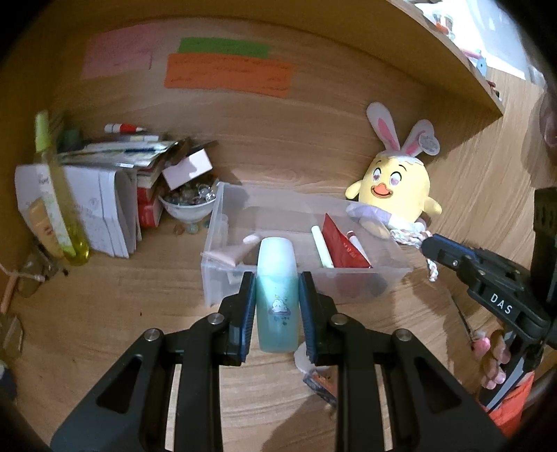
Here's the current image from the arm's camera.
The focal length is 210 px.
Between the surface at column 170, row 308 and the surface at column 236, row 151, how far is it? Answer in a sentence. The actual distance between the surface at column 236, row 151 and the surface at column 170, row 308 is close to 0.282m.
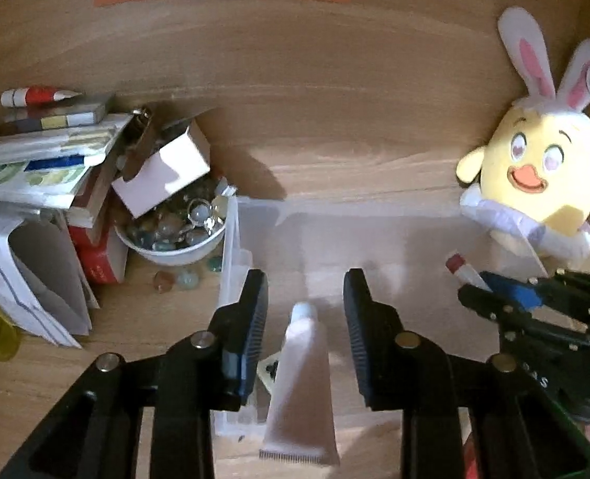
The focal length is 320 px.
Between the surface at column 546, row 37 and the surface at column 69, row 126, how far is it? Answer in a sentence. The actual distance between the surface at column 69, row 126 and the surface at column 546, row 37 is close to 0.494m.
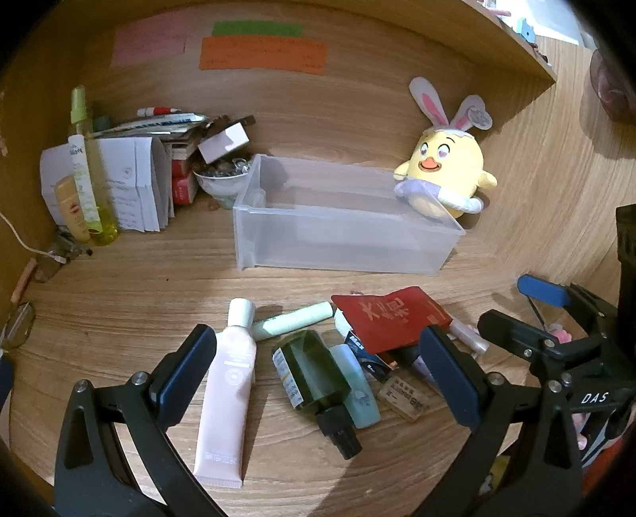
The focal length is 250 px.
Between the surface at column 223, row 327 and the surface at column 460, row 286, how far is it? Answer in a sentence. The actual distance between the surface at column 460, row 286 and the surface at column 223, row 327 is close to 0.295m.
